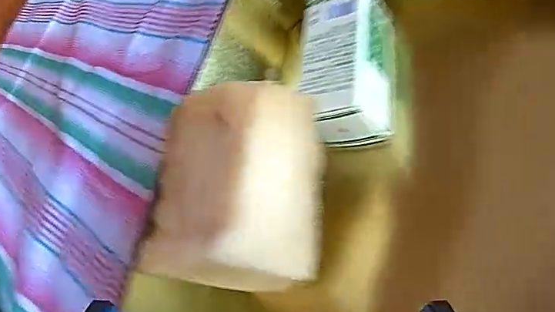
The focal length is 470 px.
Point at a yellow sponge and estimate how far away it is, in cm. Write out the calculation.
Pixel: (241, 184)
Edges: (222, 288), (250, 81)
Apparent size = sqrt((250 - 222)**2 + (288 - 81)**2) = 209 px
Real size ~ 7.8 cm
Distance = focal length * real size / apparent size = 470 * 7.8 / 209 = 17.5 cm
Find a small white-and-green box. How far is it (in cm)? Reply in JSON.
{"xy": [347, 62], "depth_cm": 19.3}
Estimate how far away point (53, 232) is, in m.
0.323
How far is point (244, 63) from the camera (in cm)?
23.5
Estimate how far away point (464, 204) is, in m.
0.172
